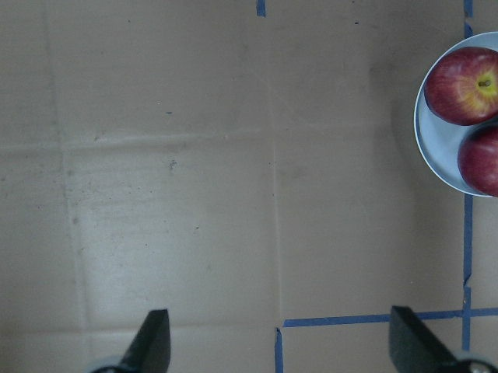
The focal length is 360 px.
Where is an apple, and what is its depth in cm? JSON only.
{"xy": [461, 89], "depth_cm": 35.1}
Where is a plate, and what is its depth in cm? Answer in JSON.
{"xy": [440, 137], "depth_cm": 41.7}
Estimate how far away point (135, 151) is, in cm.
43.2
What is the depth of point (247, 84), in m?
0.423
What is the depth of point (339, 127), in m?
0.427
